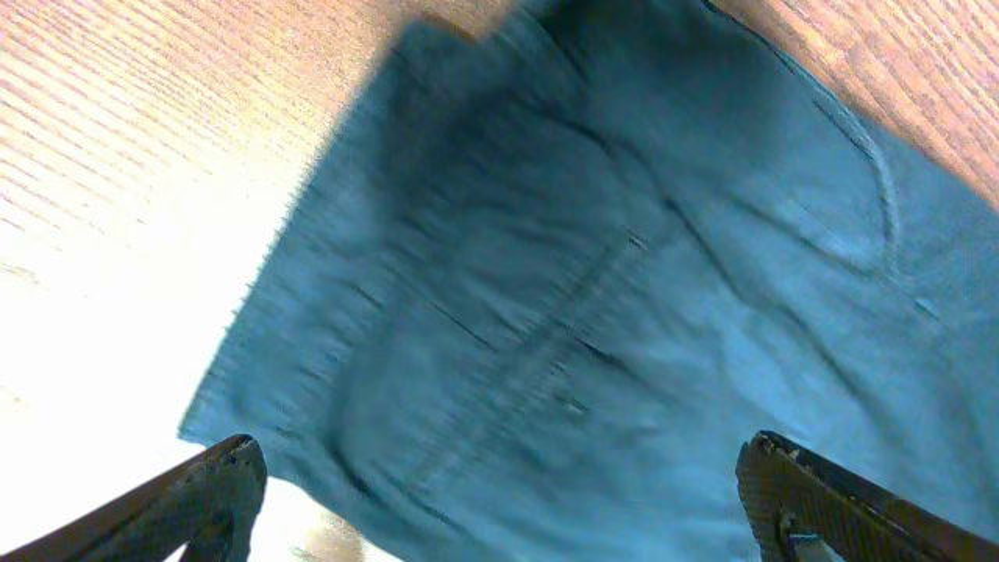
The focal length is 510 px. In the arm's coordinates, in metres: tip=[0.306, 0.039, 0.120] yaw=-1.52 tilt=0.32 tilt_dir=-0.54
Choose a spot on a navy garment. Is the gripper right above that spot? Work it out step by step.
Navy garment: pixel (622, 263)
Spot straight below the gripper: (445, 301)
Gap right in the image ≈ 0.081 m
Gap up in the image ≈ 0.016 m
Image right, in the arm's axes = (cos(yaw), sin(yaw)) = (cos(-1.52), sin(-1.52)) = (0.051, -0.999)
Image up, in the arm's axes = (-sin(yaw), cos(yaw)) = (0.999, 0.051)
Move = gap right * image right + gap up * image up = 0.081 * (0.051, -0.999) + 0.016 * (0.999, 0.051) = (0.020, -0.080) m
Target = tip + move = (0.306, 0.039) + (0.020, -0.080) = (0.326, -0.041) m
Length of the move = sqrt(0.020^2 + (-0.080)^2) = 0.082 m
Lined up (within 0.02 m)? 0.082 >= 0.02, so no
